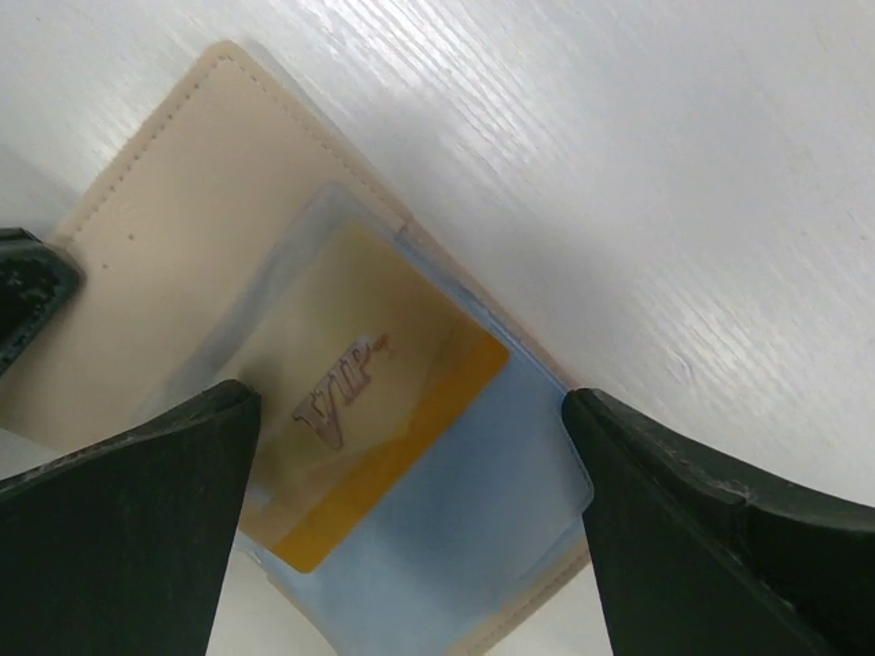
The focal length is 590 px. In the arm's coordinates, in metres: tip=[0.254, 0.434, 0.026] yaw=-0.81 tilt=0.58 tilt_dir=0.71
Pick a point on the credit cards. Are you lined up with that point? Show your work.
Credit cards: pixel (393, 422)
Going straight down, the gripper lands at: (410, 397)
Offset right in the image ≈ -0.005 m
Offset up in the image ≈ -0.005 m
Image right, in the arm's axes = (cos(yaw), sin(yaw)) = (cos(-0.81), sin(-0.81)) = (0.689, -0.724)
Image up, in the arm's axes = (-sin(yaw), cos(yaw)) = (0.724, 0.689)
Move = offset right * image right + offset up * image up = -0.005 * (0.689, -0.724) + (-0.005) * (0.724, 0.689) = (-0.007, 0.000) m
New position = tip + move = (0.254, 0.434) + (-0.007, 0.000) = (0.247, 0.434) m
Distance to move = sqrt((-0.007)^2 + 0.000^2) = 0.007 m
Lined up (within 0.02 m)? 0.007 < 0.02, so yes
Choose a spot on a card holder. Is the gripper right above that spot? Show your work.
Card holder: pixel (159, 246)
Going straight down, the gripper lands at: (410, 397)
Offset right in the image ≈ -0.062 m
Offset up in the image ≈ 0.037 m
Image right, in the arm's axes = (cos(yaw), sin(yaw)) = (cos(-0.81), sin(-0.81)) = (0.689, -0.724)
Image up, in the arm's axes = (-sin(yaw), cos(yaw)) = (0.724, 0.689)
Move = offset right * image right + offset up * image up = -0.062 * (0.689, -0.724) + 0.037 * (0.724, 0.689) = (-0.016, 0.070) m
New position = tip + move = (0.254, 0.434) + (-0.016, 0.070) = (0.238, 0.504) m
Distance to move = sqrt((-0.016)^2 + 0.070^2) = 0.072 m
Lined up (within 0.02 m)? 0.072 >= 0.02, so no
